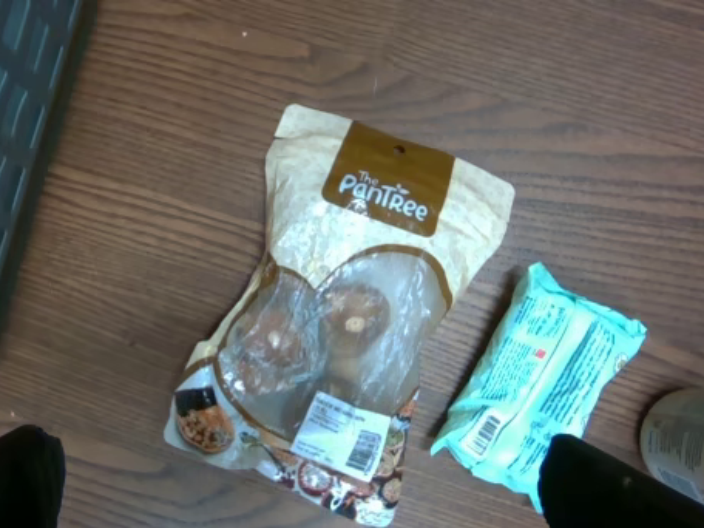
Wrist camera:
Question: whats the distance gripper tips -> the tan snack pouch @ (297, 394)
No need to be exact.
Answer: 19 cm.

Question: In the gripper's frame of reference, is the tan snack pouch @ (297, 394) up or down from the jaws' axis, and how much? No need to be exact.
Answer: 11 cm down.

